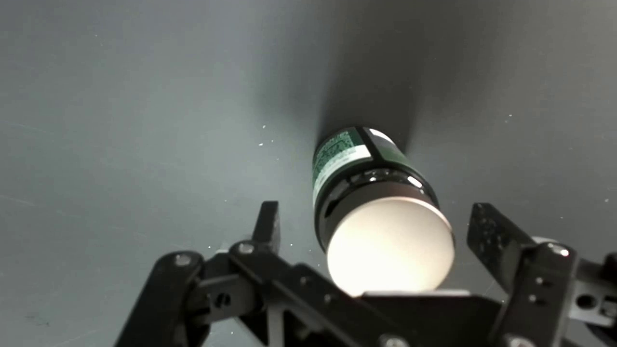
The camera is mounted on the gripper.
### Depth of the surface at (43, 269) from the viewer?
0.29 m.

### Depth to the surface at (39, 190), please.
0.27 m.

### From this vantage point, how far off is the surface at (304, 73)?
0.24 m.

